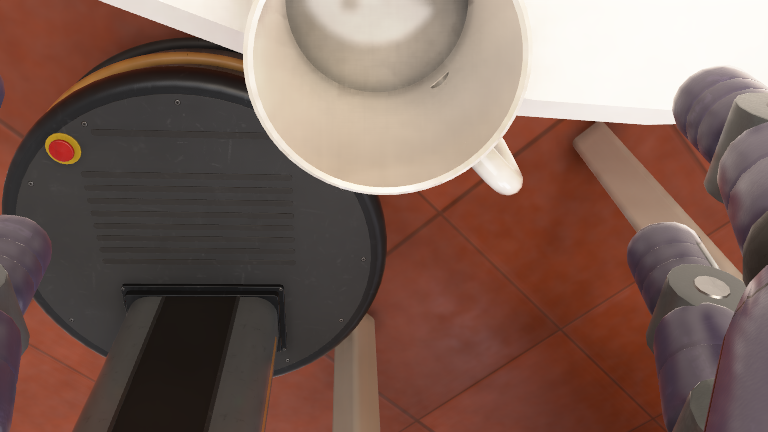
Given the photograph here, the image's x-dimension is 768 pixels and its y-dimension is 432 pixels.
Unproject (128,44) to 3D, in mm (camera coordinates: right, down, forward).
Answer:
(-436, -293, 1026)

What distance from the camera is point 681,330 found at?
13.1 centimetres

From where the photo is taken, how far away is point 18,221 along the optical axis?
0.153 m

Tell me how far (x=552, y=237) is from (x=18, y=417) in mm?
1360

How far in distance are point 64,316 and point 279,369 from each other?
14.57 inches

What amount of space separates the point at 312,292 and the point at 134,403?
0.321 metres

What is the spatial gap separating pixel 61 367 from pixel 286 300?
29.51 inches

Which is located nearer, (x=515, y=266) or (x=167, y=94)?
(x=167, y=94)

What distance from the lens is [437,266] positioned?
4.294ft

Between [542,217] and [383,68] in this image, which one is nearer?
[383,68]

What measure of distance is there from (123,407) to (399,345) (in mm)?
754

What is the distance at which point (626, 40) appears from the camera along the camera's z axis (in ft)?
0.930

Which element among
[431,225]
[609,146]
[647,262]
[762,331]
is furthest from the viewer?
[431,225]

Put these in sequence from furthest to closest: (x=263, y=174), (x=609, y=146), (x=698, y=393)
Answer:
(x=609, y=146), (x=263, y=174), (x=698, y=393)

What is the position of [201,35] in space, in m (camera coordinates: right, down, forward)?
(-0.087, -0.086, 0.286)

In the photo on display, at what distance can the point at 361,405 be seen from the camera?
1110 mm

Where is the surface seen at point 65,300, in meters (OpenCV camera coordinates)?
(-0.520, 0.138, 0.981)

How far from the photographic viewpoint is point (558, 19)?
277mm

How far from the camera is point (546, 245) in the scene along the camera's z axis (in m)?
1.294

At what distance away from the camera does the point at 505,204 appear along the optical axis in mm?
1234

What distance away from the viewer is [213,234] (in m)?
0.929

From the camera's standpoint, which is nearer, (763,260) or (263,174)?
(763,260)

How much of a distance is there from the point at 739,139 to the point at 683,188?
124.8 centimetres
